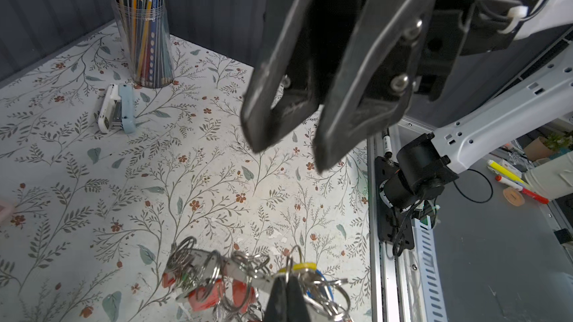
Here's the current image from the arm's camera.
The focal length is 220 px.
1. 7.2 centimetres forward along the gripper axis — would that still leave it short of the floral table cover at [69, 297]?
Yes
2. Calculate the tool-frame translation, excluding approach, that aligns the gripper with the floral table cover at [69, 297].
Left by 25.5 centimetres, down by 16.5 centimetres
